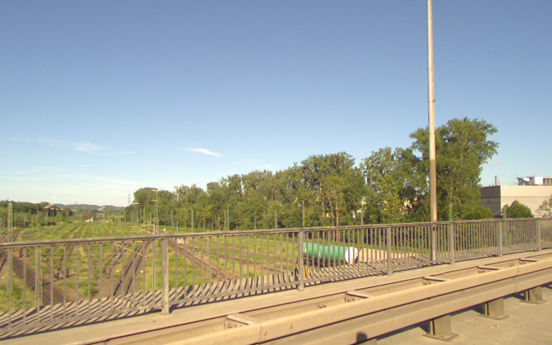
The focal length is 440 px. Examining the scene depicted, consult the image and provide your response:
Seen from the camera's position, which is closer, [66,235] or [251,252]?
[66,235]

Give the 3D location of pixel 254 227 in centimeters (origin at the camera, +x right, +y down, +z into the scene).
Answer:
(-32, 78, 639)

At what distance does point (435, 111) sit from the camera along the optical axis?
1074cm

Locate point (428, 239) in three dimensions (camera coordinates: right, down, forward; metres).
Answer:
(3.28, 1.41, 9.66)

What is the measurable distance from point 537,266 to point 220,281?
5903 centimetres

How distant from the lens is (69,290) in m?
54.2

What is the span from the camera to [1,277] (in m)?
63.1

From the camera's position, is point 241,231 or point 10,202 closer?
point 241,231

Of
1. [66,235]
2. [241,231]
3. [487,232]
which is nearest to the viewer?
[66,235]

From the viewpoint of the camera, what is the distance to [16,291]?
50.6 metres

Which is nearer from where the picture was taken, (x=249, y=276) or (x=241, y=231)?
(x=241, y=231)

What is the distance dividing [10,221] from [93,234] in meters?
57.0

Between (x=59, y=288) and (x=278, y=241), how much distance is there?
59095 mm

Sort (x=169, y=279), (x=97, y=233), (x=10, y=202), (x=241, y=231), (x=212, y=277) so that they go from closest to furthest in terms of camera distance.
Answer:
(x=97, y=233)
(x=241, y=231)
(x=10, y=202)
(x=169, y=279)
(x=212, y=277)

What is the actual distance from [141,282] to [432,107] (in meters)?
57.1

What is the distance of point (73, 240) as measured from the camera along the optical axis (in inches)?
183

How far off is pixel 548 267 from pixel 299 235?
3.43 metres

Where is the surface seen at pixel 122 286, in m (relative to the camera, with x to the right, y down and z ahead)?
(-21.16, 15.09, 58.01)

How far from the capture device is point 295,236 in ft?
23.1

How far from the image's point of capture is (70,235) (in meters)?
4.66

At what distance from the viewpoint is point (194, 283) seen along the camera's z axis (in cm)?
5690

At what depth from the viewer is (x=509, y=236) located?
12259 millimetres

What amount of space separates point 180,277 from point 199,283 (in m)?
6.20
